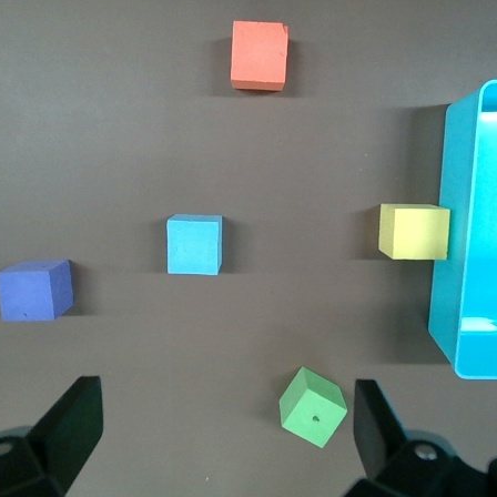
Prompt: Scanning the photo from top to bottom, which of the orange cube at (259,63) or the green cube at (313,405) would you reach first?
Response: The orange cube.

Prompt: If the resting blue block at (33,288) should be pushed away from the green cube at (313,405), do the fingers go on its right or left side in the camera image?
Response: Right.

Prompt: A mislabeled point sits on the resting blue block at (33,288) although it was supposed to mark the orange cube at (259,63). Is the mistake an offset to the left or right?
Response: Left.

Prompt: Which of the green cube at (313,405) or the resting blue block at (33,288) leaves more empty space between itself and the top of the image?
Response: The green cube.

